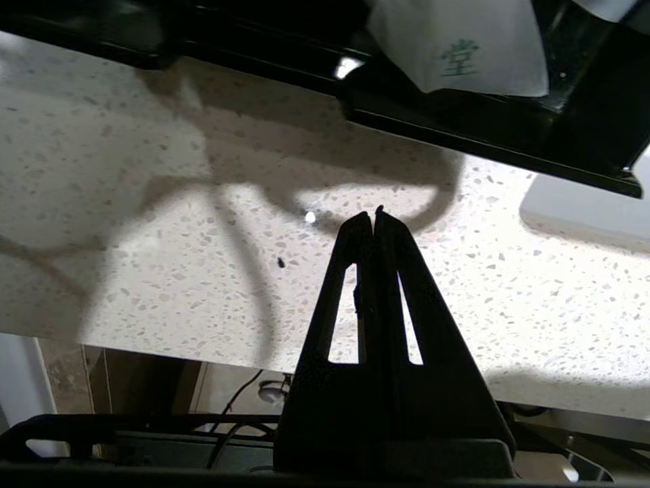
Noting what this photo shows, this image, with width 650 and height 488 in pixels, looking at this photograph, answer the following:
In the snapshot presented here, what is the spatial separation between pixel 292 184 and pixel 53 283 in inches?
5.14

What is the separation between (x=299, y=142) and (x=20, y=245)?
13.8 centimetres

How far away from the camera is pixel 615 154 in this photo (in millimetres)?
124

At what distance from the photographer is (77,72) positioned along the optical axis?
0.158 meters

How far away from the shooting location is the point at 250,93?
6.45 inches

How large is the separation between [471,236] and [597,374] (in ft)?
0.450

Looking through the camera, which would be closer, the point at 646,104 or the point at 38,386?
the point at 646,104

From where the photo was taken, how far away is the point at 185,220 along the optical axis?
19.8cm

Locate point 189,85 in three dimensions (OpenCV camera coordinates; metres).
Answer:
(-0.049, -0.057, 0.162)

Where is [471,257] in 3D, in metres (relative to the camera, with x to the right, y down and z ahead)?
(0.071, 0.007, 0.213)

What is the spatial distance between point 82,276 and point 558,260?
0.231m

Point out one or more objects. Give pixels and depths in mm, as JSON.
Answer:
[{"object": "speckled counter", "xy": [106, 204], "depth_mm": 191}]

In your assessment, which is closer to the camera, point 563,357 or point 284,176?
point 284,176

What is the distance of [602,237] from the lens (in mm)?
209

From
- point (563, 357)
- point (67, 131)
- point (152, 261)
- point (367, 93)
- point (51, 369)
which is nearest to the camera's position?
point (367, 93)

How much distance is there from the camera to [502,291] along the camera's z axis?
0.733ft

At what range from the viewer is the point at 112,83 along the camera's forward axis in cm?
16.0

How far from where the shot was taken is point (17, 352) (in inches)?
25.97
